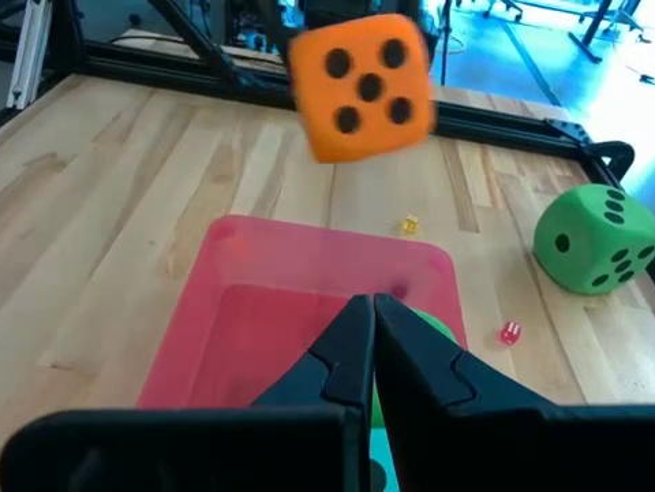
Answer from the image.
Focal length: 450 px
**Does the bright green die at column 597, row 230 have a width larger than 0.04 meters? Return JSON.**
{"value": true}

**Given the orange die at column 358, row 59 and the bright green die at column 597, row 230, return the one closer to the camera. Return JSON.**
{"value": "orange die"}

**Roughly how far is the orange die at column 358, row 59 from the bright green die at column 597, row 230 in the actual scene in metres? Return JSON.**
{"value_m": 0.272}

